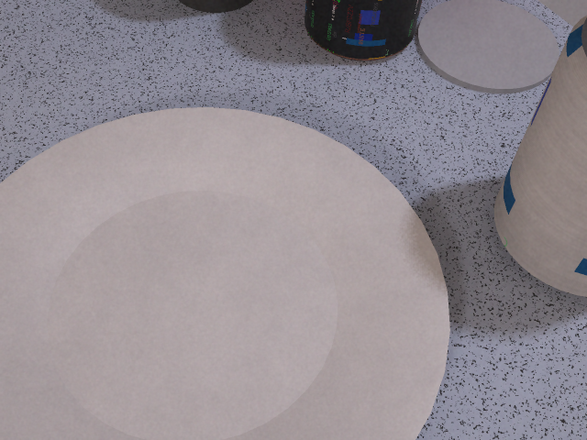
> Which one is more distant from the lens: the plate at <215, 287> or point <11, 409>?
the plate at <215, 287>
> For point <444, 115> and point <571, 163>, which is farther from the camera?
point <444, 115>
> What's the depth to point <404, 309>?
12.8 in
